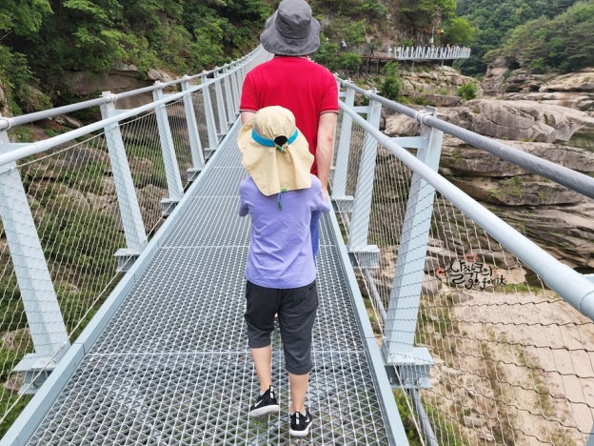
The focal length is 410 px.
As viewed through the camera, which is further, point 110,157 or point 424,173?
point 110,157

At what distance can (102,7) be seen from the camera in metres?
8.23

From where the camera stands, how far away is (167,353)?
2.16m

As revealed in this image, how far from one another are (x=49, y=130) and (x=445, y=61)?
120ft

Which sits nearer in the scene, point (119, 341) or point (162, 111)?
point (119, 341)

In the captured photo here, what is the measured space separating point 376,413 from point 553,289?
1.26 metres

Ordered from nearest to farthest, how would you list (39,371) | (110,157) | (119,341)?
1. (39,371)
2. (119,341)
3. (110,157)

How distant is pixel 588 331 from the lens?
32.5 ft

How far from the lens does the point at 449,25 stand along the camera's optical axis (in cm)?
3585

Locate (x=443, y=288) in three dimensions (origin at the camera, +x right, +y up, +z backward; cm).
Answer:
(369, -164, -1043)

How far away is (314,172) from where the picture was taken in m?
1.98

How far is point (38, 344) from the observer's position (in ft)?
6.29

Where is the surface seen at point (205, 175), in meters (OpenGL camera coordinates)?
(-1.16, 0.59, -5.07)

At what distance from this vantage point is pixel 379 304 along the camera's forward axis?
8.65 feet

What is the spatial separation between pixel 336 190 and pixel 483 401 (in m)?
5.34

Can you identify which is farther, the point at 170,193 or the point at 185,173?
the point at 185,173

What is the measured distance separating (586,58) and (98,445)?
50.9 metres

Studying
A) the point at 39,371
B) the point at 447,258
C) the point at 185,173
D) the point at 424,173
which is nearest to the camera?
the point at 424,173

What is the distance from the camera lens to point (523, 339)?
29.3 feet

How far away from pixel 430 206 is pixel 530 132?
585 inches

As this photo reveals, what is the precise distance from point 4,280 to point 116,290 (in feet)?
11.1

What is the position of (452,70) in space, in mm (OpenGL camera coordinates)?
(12596, 12397, -33080)

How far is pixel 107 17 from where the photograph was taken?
802cm
